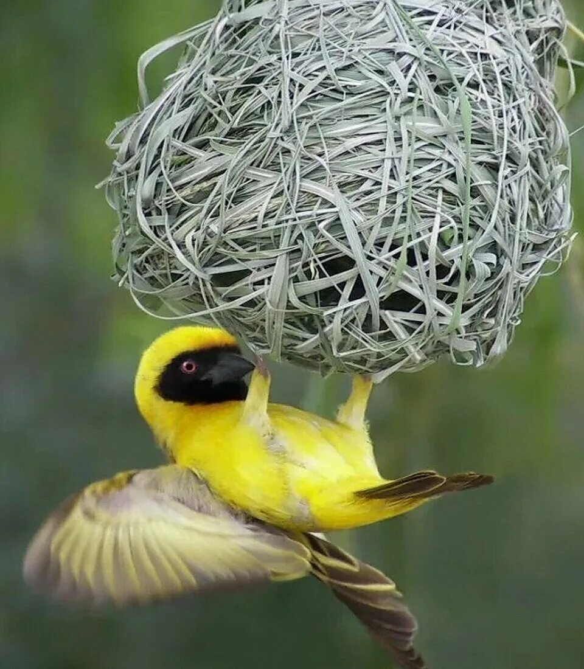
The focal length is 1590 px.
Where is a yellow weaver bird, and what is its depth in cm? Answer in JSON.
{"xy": [271, 439], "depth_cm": 40.4}
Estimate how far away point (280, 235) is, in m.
0.351
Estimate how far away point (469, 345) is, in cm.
36.4
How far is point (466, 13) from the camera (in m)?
0.370
